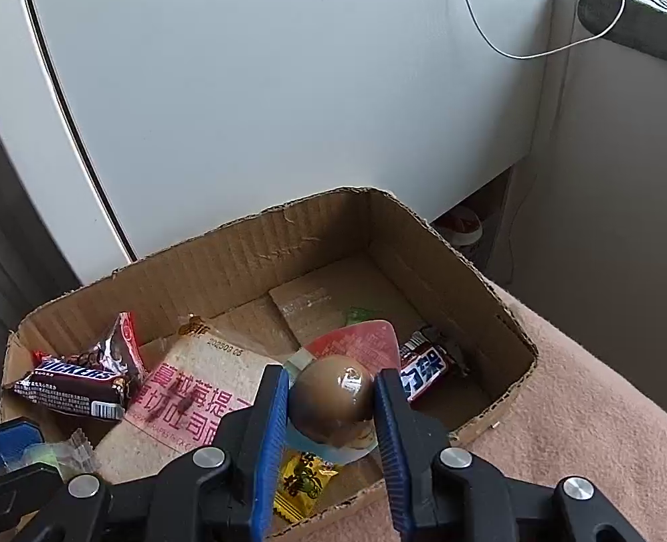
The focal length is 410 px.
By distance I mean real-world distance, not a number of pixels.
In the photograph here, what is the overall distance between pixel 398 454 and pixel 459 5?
414mm

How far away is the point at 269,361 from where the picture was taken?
0.197 m

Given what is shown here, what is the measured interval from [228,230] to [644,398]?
295mm

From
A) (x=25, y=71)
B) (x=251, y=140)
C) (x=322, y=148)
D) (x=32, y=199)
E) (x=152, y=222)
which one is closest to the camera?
(x=25, y=71)

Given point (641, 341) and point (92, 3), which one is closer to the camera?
point (92, 3)

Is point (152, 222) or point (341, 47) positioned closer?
point (152, 222)

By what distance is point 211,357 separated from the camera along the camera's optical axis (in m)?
0.202

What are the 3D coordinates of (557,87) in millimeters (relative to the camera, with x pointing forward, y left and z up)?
(525, -348, 285)

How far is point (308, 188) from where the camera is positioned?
0.351 meters

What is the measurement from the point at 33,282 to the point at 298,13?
347 mm

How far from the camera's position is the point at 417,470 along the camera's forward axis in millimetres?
75

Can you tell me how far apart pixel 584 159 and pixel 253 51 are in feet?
1.796

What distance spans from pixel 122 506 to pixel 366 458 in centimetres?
15.6

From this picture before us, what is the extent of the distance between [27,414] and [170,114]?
201 millimetres

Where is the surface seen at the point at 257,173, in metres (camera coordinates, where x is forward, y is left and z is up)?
(0.306, 0.058, 0.075)

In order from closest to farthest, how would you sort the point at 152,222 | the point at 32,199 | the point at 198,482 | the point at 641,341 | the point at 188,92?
the point at 198,482, the point at 32,199, the point at 188,92, the point at 152,222, the point at 641,341

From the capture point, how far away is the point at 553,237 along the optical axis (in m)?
0.676

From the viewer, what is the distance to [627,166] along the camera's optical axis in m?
0.491

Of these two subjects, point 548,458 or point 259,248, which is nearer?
point 548,458

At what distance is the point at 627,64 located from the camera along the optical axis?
0.410 metres

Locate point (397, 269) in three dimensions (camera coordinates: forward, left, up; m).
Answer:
(0.276, -0.043, 0.001)

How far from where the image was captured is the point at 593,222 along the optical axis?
0.589 meters

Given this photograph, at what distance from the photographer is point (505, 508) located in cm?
6.1
